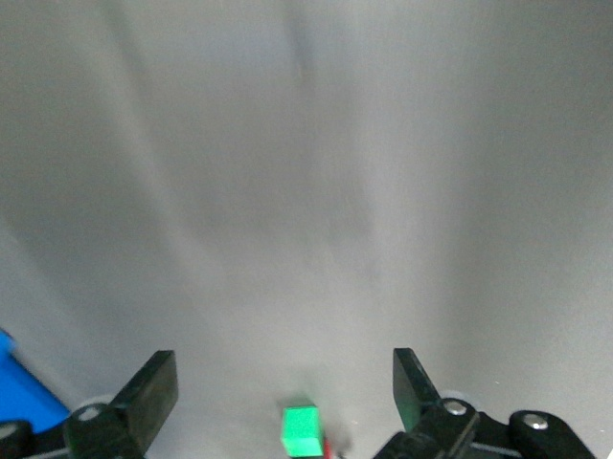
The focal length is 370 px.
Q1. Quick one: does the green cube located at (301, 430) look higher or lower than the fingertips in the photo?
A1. Lower.

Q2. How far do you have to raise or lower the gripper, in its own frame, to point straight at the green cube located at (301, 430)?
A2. 6.3 inches down.

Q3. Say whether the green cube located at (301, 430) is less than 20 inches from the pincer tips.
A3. Yes.

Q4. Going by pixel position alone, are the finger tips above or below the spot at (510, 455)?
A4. Above.

